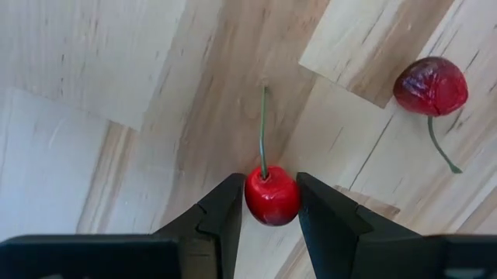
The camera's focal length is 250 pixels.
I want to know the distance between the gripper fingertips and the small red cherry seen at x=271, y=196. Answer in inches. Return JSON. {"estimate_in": 0.6}
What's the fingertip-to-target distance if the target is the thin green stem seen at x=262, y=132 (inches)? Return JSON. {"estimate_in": 1.0}
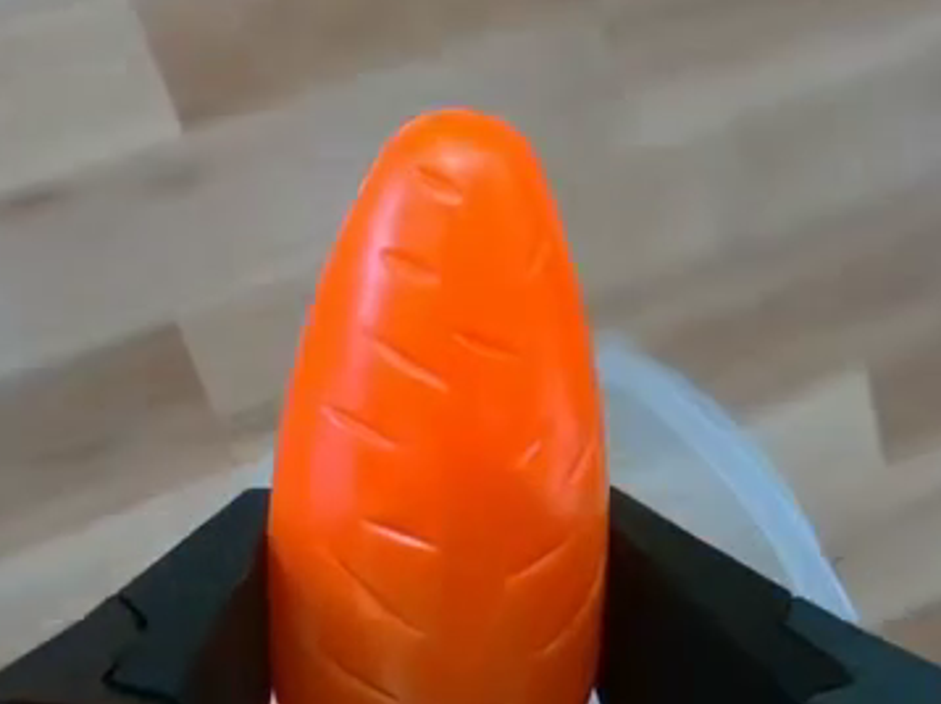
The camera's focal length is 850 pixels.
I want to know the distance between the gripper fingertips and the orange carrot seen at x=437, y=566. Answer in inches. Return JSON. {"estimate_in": 1.2}
